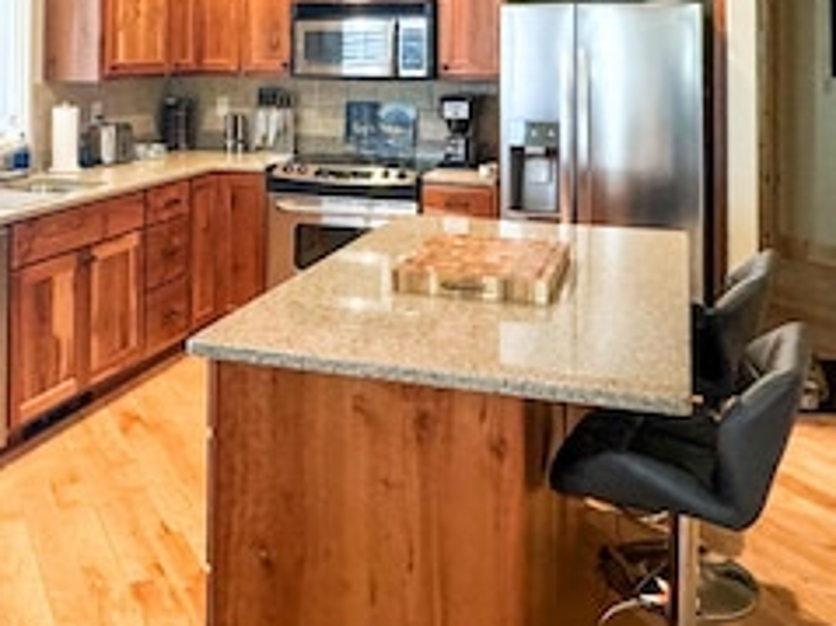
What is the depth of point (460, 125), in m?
5.480
